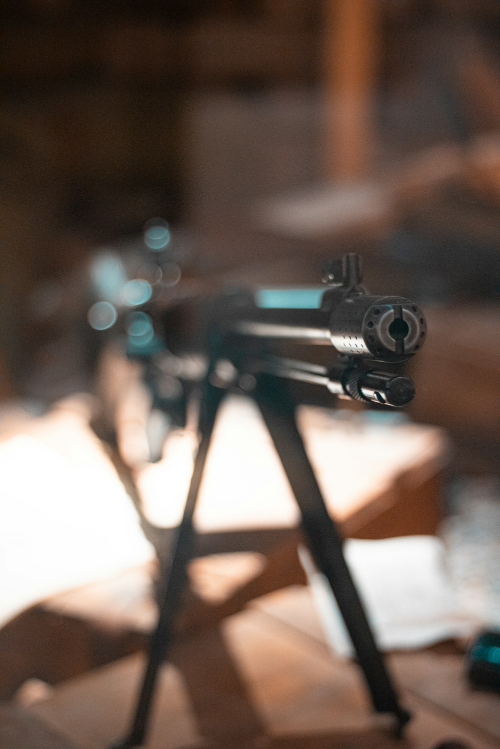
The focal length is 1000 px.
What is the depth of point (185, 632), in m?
0.696
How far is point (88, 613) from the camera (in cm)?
71.8
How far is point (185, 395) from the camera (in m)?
0.641
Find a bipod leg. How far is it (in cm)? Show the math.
Pixel: (324, 539)
Edge pixels: (261, 374), (399, 731)
Apparent size = sqrt((399 - 261)^2 + (731 - 374)^2) = 383 px
Physical size: about 21.0 cm
Depth = focal length * physical size / apparent size = 1000 * 21.0 / 383 = 54.8 cm
